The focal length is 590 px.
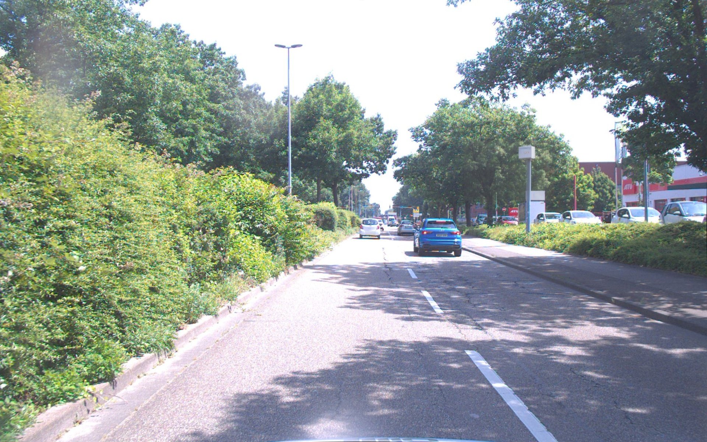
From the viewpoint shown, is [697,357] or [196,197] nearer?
[697,357]

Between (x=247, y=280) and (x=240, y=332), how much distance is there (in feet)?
14.1

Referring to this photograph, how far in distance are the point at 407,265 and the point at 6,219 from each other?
16885mm

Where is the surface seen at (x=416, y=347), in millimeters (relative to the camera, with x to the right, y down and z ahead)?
(692, 1513, 7233)

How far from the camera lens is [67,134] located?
545 centimetres

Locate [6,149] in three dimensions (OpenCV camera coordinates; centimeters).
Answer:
(-238, -44, 401)

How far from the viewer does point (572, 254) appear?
22123 millimetres

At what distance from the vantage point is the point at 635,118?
16820mm

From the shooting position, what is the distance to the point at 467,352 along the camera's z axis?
6.96 meters

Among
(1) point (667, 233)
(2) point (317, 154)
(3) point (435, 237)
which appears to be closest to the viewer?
(1) point (667, 233)

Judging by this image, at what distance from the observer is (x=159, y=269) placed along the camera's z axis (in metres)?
6.85

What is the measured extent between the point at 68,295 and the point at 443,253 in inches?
904

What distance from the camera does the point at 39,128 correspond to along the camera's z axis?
5411 millimetres

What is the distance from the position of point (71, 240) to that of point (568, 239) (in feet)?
74.6

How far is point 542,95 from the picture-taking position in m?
22.2

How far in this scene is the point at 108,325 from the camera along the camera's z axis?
5.11 meters

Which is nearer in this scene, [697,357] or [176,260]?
[697,357]

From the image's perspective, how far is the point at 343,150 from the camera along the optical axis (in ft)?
157

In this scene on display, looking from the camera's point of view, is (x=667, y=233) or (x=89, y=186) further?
(x=667, y=233)

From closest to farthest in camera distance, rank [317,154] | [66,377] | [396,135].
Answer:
1. [66,377]
2. [317,154]
3. [396,135]

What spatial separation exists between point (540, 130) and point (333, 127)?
16.4 meters

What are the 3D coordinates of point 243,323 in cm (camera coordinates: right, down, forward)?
(-169, 148, 874)

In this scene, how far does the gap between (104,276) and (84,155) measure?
1.24m
